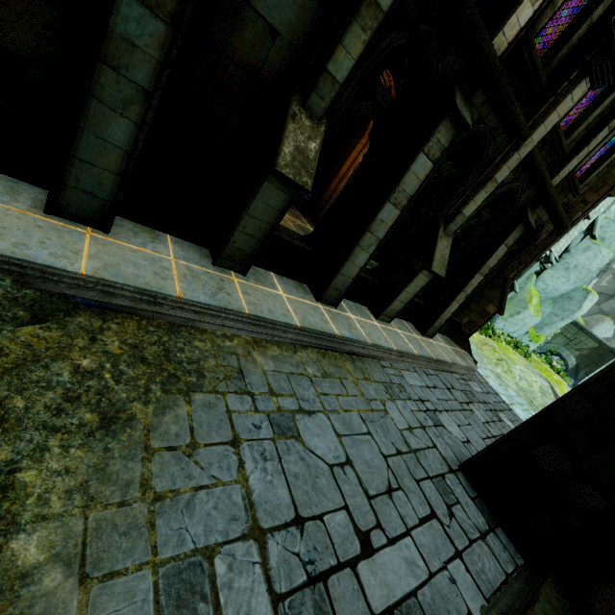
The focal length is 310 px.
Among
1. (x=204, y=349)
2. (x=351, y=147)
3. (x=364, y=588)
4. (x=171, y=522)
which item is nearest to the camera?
(x=171, y=522)

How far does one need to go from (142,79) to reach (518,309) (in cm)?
2288

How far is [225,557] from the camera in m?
2.58

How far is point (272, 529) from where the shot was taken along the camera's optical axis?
2.97 metres

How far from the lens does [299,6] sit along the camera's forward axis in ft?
13.6

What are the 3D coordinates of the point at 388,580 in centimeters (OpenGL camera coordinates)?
(87, -293, -330)

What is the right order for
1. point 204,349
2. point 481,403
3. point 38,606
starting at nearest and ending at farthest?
point 38,606 → point 204,349 → point 481,403

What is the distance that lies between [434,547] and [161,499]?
3.58 meters

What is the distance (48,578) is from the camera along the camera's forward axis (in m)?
1.92

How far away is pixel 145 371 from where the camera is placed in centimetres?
343

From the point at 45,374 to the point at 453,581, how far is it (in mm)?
5115

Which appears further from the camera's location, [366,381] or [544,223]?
[544,223]

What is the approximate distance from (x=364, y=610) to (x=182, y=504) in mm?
2019

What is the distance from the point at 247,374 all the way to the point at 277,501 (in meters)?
1.67

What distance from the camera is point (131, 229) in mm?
4812

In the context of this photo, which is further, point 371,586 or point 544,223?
point 544,223

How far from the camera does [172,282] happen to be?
443cm

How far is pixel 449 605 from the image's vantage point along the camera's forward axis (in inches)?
138

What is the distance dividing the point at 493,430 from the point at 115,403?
9308 mm

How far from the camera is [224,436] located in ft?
11.2

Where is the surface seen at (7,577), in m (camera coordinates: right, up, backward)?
(-1.79, -1.61, -1.83)

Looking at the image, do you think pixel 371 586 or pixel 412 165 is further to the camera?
pixel 412 165

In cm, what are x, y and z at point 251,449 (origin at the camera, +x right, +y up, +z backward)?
(-64, -161, -350)
